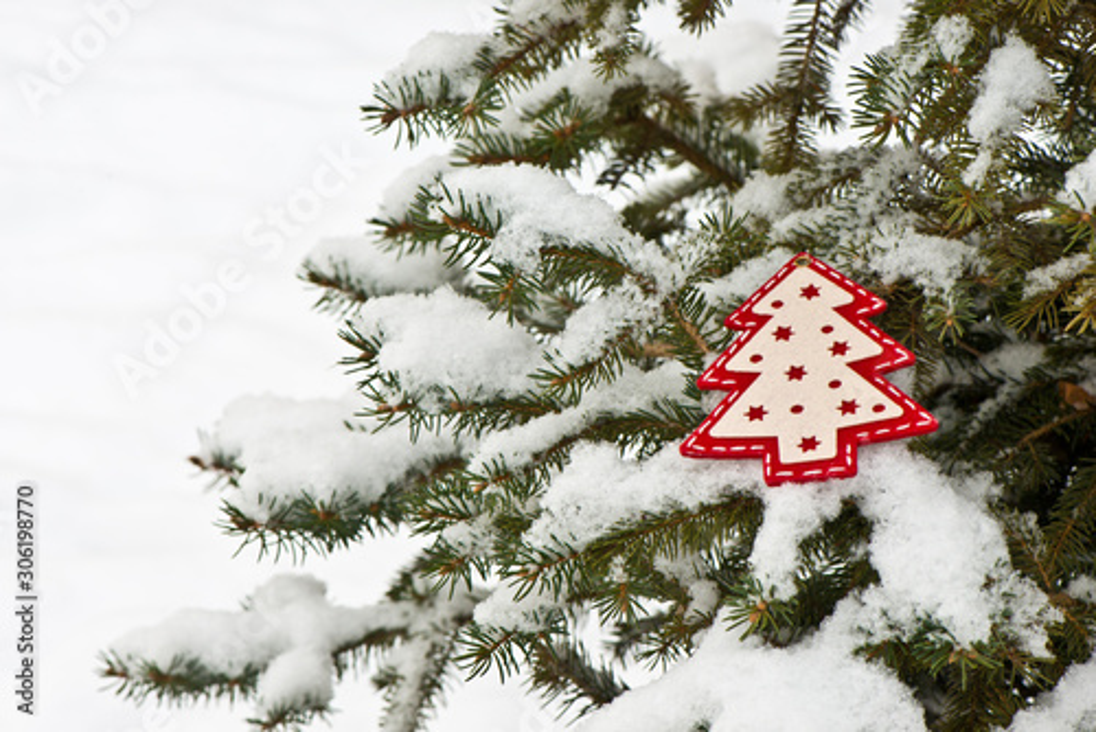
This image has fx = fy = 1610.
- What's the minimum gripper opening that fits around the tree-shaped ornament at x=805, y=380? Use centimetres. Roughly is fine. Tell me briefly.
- I'd put it at 8cm.
